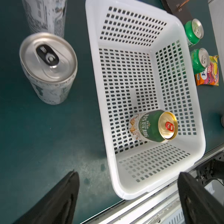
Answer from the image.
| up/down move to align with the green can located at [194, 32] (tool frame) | 10.8 cm up |
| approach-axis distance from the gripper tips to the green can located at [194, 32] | 32.7 cm |
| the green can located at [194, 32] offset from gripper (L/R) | 17.6 cm right |
